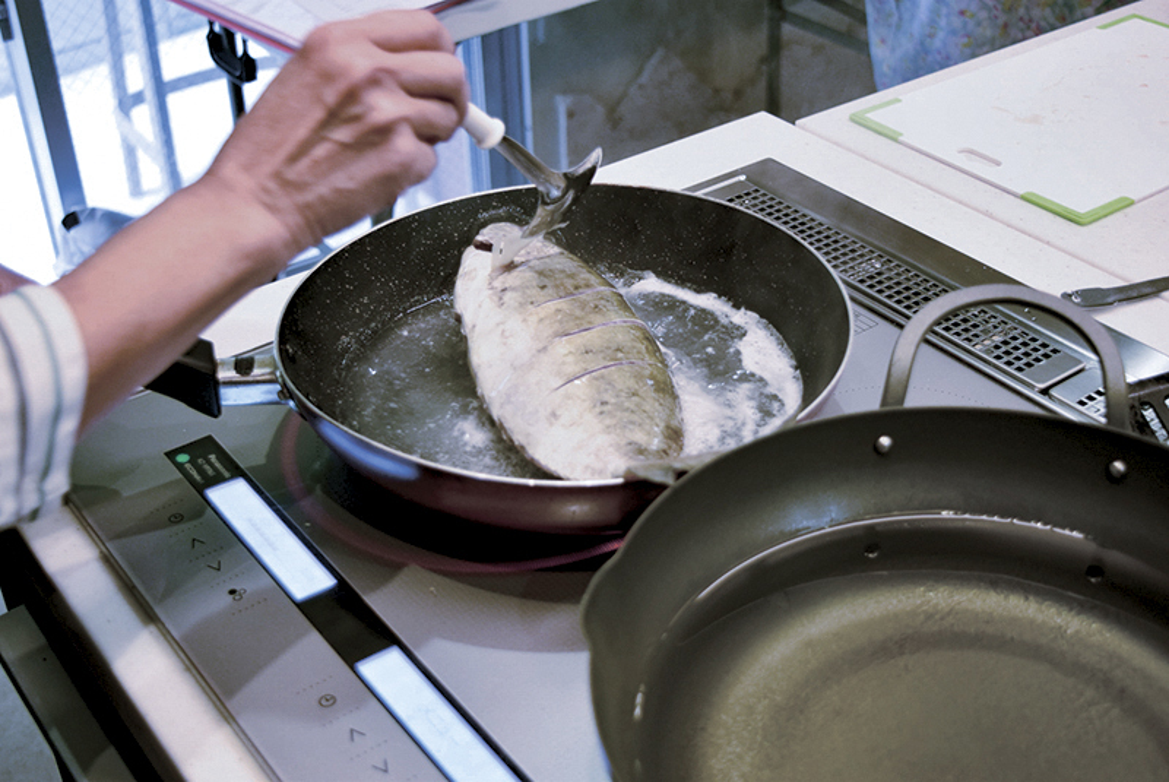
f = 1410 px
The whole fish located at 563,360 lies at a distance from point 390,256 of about 13.3 cm.
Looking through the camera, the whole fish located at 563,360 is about 69.8 cm away.
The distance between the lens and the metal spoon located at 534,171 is 71.1 cm.
